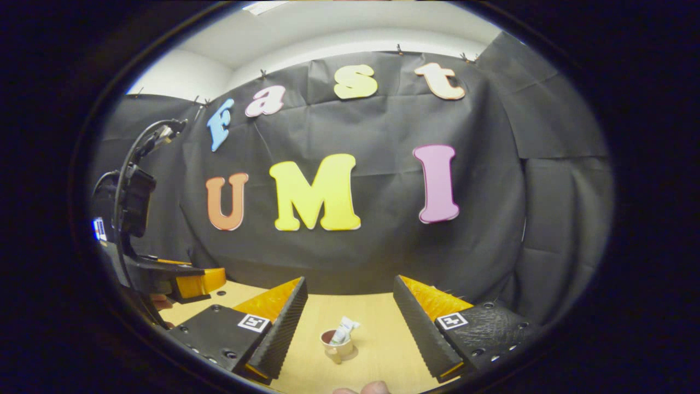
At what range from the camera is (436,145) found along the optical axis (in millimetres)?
573

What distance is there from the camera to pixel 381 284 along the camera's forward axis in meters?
0.612

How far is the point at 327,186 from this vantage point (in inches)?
24.82

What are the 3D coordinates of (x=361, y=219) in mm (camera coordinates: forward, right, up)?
(613, 36, -70)

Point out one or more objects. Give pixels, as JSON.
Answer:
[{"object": "toothpaste", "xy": [345, 330]}, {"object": "coaster", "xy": [353, 354]}]

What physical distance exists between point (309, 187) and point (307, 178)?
0.040 m

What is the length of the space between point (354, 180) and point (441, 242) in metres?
0.411

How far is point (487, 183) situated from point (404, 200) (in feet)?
1.189

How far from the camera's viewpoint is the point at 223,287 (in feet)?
1.893

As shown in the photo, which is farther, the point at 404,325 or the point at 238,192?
the point at 238,192

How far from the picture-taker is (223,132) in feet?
2.277

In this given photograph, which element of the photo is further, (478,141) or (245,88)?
(245,88)

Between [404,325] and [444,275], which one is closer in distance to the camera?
[404,325]

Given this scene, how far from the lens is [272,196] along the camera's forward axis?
0.656 meters

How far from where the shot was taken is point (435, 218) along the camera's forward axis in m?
0.567

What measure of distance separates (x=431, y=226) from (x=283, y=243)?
560 millimetres

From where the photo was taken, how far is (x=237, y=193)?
0.659 metres

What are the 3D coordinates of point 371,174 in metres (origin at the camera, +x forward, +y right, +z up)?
(0.611, 0.071, 0.112)
